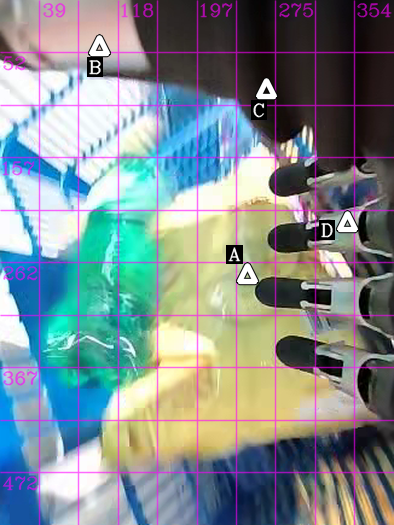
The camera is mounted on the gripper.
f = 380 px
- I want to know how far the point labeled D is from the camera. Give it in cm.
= 14.8
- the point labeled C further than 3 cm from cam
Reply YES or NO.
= YES
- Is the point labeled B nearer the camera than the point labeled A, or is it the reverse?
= point labeled B
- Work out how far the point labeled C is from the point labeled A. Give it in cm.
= 16.1
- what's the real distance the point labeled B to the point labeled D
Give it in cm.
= 11.0
